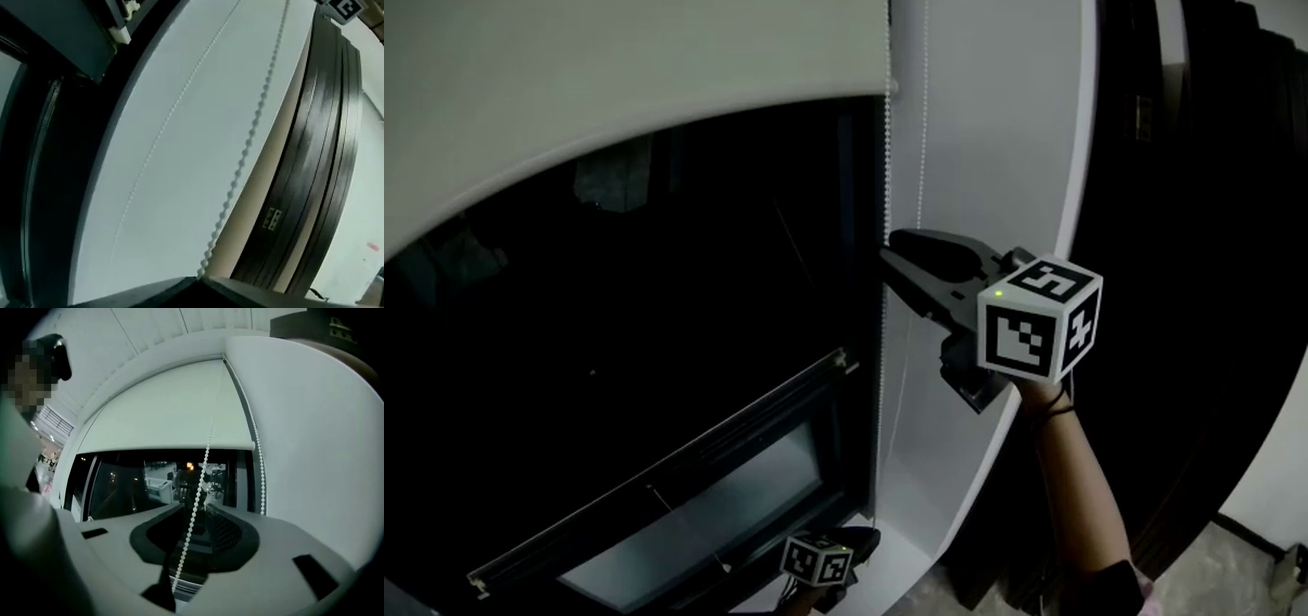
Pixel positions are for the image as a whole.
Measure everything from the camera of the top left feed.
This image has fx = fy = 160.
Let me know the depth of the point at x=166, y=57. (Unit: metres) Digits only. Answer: 0.275
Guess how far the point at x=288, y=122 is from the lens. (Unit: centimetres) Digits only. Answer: 35.7
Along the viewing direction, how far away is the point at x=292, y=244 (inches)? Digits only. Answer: 18.6
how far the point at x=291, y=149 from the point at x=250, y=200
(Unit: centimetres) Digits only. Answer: 15.8
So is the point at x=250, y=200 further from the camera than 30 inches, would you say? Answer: No
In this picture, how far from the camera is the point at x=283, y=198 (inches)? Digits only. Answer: 13.8
